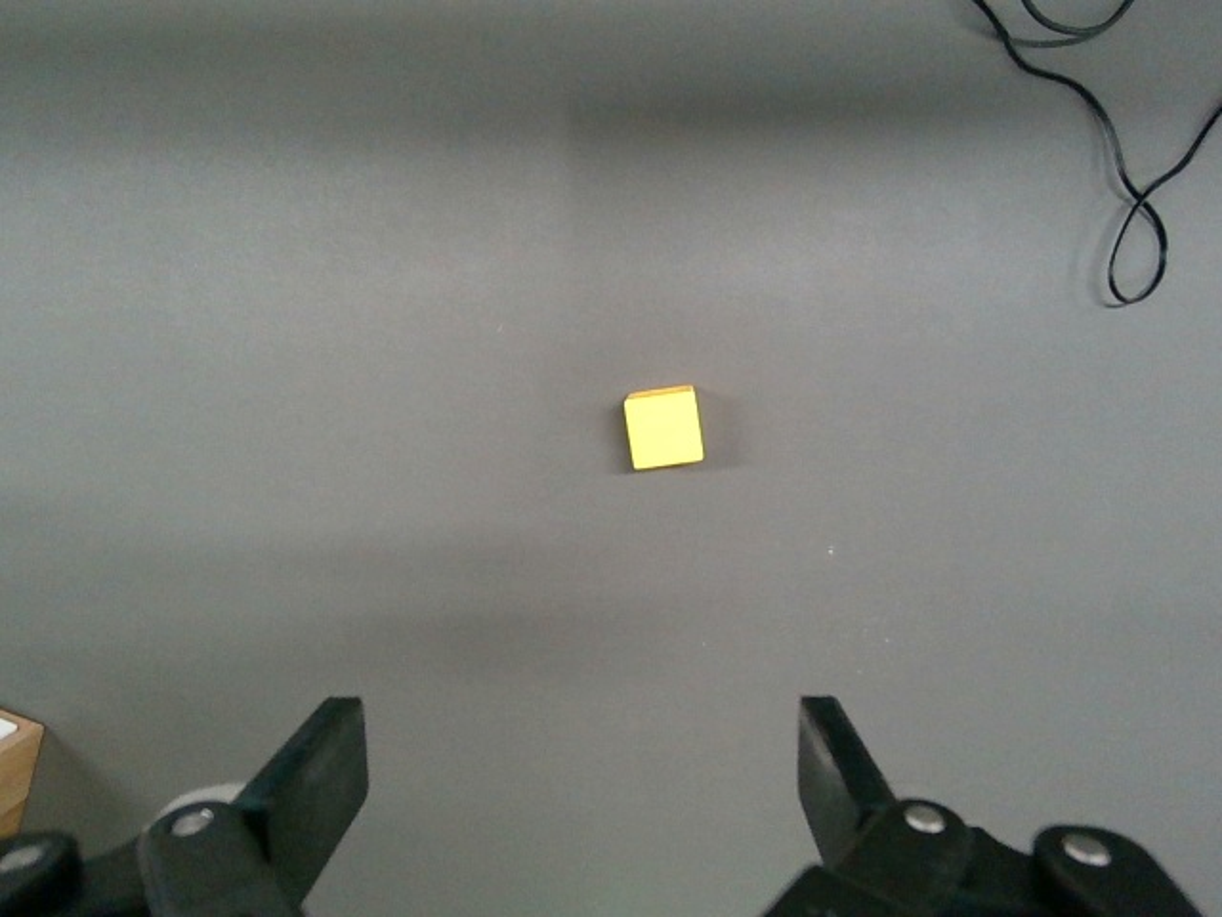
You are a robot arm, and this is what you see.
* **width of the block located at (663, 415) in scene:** 5.0 cm
